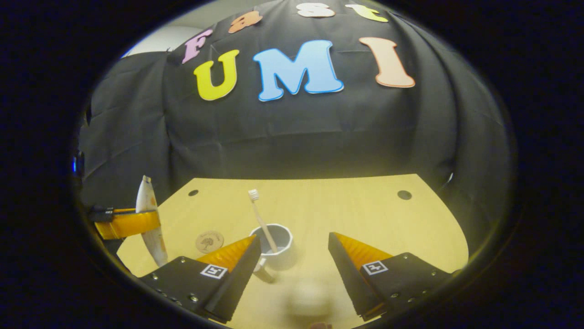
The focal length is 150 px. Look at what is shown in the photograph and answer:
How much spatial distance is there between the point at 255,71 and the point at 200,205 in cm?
67.3

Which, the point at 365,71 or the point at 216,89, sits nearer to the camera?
the point at 365,71

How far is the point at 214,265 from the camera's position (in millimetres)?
73

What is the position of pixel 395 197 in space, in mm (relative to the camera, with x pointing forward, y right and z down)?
(387, 337, 108)

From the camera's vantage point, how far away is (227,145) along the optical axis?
0.682 m

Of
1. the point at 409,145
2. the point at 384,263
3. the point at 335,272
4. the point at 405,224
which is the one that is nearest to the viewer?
the point at 384,263

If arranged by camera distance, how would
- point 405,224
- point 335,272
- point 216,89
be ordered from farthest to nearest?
point 216,89 → point 405,224 → point 335,272

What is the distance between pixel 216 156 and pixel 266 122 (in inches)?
14.41

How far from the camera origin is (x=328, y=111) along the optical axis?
507mm

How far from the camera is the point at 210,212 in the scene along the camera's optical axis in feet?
1.426

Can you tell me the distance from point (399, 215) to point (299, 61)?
2.307 ft

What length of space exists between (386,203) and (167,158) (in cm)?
131.4

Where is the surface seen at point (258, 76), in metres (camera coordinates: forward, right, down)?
(0.507, -0.151, -0.454)

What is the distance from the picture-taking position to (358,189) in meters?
0.473

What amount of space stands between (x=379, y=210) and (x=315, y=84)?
541 mm

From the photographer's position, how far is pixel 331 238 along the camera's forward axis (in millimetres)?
137

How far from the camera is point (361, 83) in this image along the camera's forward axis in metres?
0.417

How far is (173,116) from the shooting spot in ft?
2.275

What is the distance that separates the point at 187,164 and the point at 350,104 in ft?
3.373

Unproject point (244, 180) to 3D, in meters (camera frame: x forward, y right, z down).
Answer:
(0.643, -0.220, 0.060)

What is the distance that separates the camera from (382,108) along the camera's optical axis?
43.3 centimetres

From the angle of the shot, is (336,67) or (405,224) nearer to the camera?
(405,224)

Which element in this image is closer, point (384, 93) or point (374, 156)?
point (384, 93)
